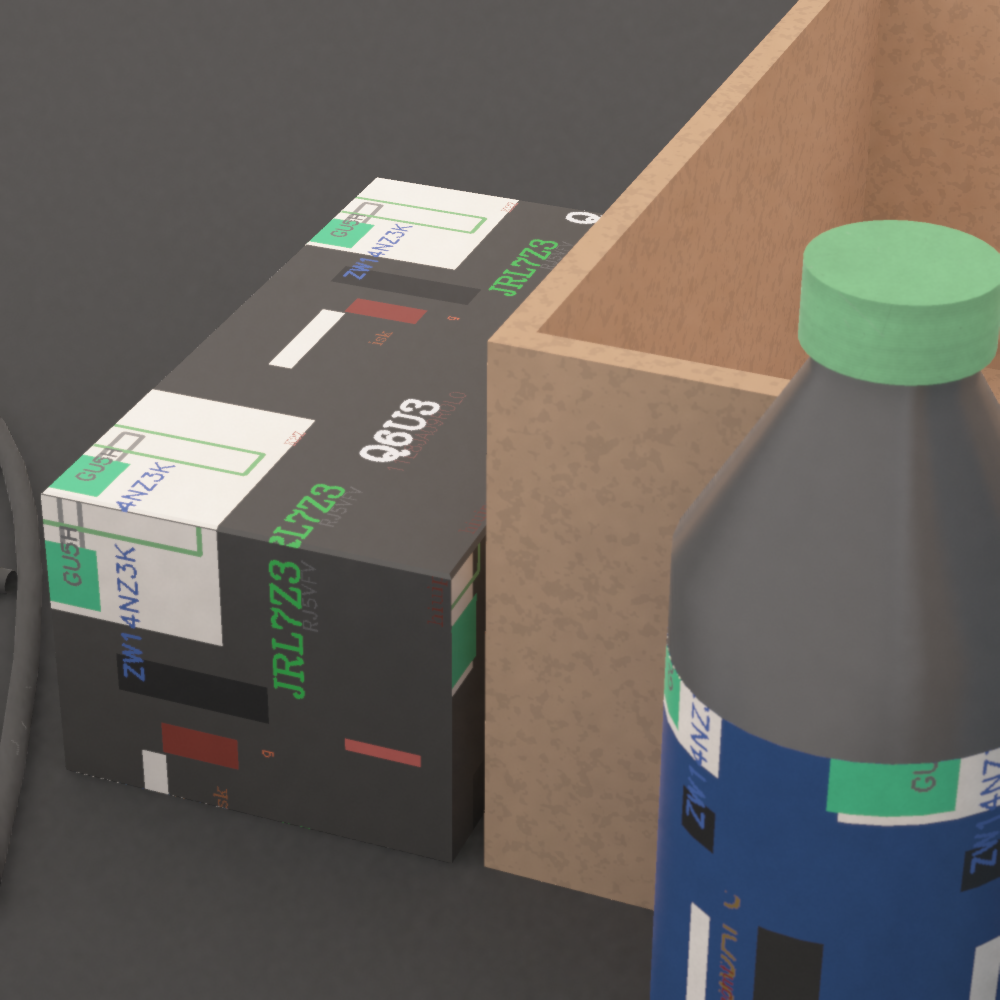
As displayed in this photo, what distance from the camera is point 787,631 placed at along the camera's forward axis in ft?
1.309

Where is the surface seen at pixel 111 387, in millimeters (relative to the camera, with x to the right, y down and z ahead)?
(-106, -31, 724)

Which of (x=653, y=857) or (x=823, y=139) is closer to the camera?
(x=653, y=857)

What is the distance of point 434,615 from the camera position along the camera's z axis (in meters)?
0.515

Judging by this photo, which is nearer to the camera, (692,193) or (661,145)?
(692,193)

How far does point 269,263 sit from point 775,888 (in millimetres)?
410

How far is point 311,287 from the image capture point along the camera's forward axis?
0.618 metres

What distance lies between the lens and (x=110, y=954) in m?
0.519

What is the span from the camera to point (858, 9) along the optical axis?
0.672 m

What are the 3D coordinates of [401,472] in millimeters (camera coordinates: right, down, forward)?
(-20, -6, 543)

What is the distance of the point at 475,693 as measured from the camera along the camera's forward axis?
53.7cm

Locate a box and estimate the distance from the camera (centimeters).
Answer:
(307, 534), 52.2 centimeters

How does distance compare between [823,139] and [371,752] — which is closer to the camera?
[371,752]

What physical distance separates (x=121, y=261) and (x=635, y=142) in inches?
7.23

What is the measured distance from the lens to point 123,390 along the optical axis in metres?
0.722

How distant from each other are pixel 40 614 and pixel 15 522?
42 millimetres

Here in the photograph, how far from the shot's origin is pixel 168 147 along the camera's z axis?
2.850 feet

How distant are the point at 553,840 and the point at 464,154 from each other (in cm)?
37.9
